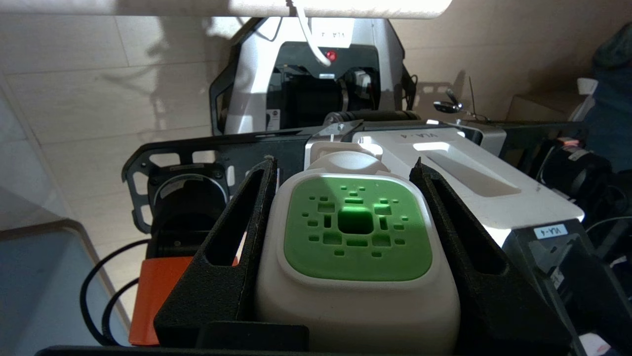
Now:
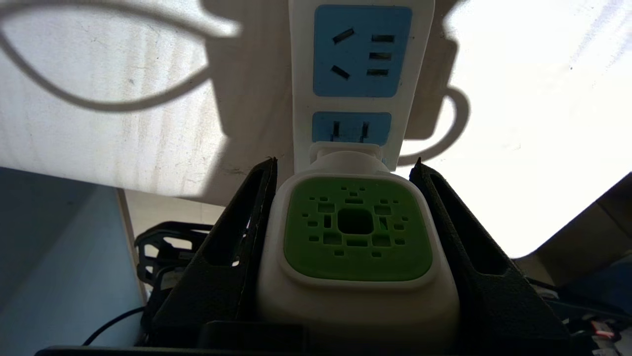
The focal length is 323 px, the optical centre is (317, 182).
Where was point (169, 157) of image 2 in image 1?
out of view
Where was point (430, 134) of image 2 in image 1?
out of view
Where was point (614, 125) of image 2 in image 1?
out of view
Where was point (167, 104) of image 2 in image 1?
out of view
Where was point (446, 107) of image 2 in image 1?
out of view
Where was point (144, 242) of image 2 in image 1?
[132, 170]
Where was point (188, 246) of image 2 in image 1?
[177, 161]
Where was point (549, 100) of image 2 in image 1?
out of view
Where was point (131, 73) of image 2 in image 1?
out of view
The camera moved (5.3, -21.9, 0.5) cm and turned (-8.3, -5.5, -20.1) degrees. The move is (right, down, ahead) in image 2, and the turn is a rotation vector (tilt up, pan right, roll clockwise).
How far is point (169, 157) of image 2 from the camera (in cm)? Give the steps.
In image 1: out of view, so can't triangulate
Depth ≈ 18.9 cm
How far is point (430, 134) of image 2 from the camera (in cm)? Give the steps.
In image 1: out of view, so can't triangulate
Depth ≈ 18.0 cm
